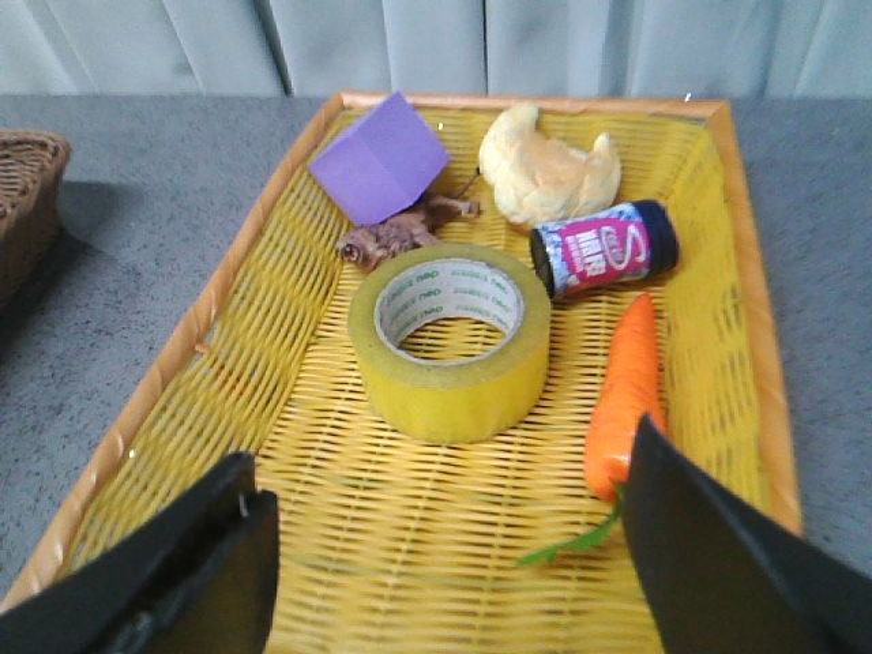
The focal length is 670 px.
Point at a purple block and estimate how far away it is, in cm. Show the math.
Position in the image: (383, 156)
Opposite edges: (335, 203), (428, 125)
Apparent size = sqrt((428 - 335)^2 + (203 - 125)^2) = 121 px
Actual size ≈ 8.3 cm
Distance from the camera = focal length * actual size / apparent size = 670 * 8.3 / 121 = 46.0 cm
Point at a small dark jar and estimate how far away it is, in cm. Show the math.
Position in the image: (606, 248)
Opposite edges: (597, 214), (613, 283)
Apparent size = sqrt((613 - 597)^2 + (283 - 214)^2) = 71 px
Actual size ≈ 4.3 cm
Distance from the camera = focal length * actual size / apparent size = 670 * 4.3 / 71 = 40.6 cm
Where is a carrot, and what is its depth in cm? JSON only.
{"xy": [627, 388], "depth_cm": 33.6}
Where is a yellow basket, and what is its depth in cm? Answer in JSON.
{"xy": [206, 307], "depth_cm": 37.9}
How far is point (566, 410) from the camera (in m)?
0.38
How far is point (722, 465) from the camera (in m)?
0.30
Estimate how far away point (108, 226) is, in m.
0.53
